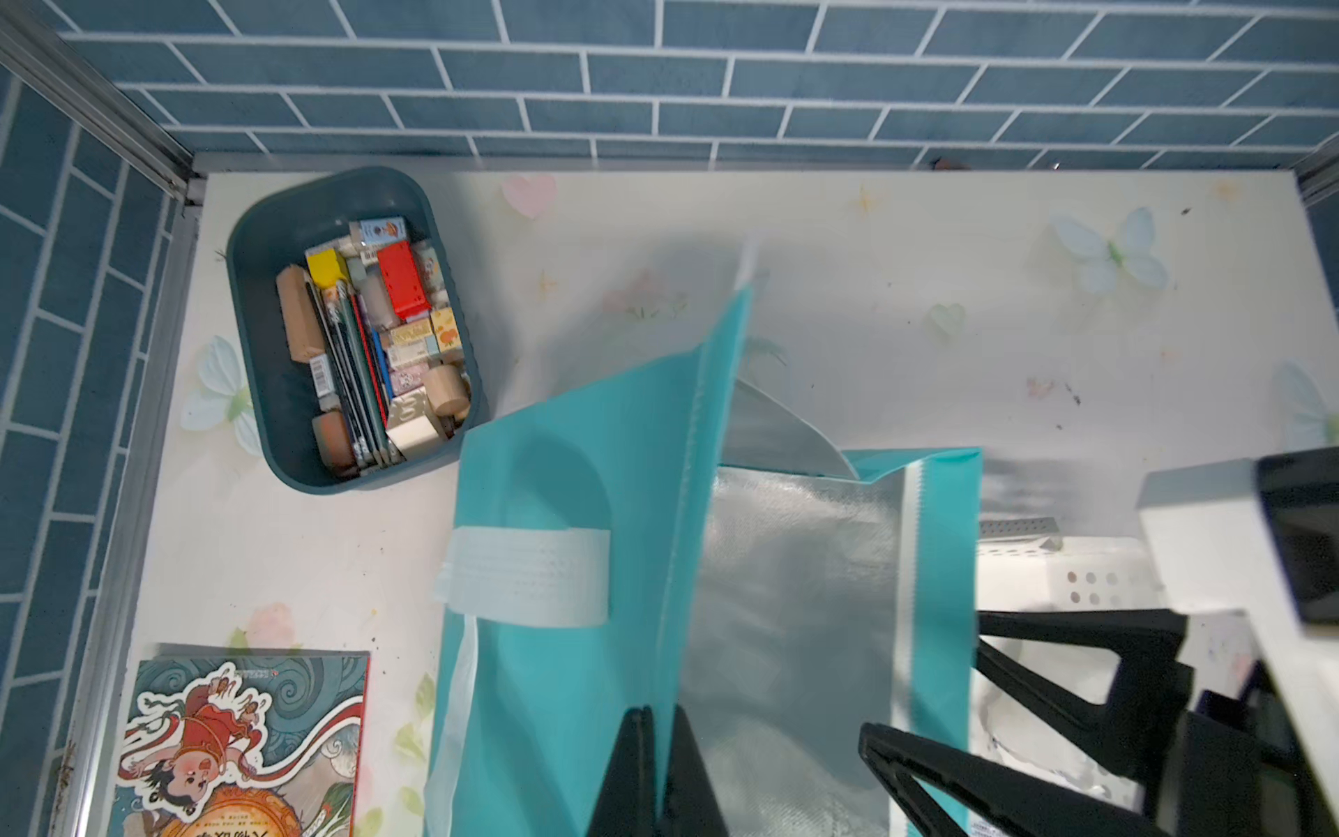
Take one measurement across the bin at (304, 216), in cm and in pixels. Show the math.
Physical span ≈ 25.0 cm
Edges: (312, 181), (390, 483)
Span in pixels = √((390 - 312)² + (483 - 181)²) = 312 px
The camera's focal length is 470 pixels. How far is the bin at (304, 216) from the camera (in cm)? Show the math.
Depth = focal length · physical span / span in pixels = 470 · 25.0 / 312 = 37.7 cm
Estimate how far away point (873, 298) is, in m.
0.452
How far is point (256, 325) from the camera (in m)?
0.375
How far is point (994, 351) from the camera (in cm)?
44.5
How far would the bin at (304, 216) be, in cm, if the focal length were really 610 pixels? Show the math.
Depth = focal length · physical span / span in pixels = 610 · 25.0 / 312 = 48.9 cm
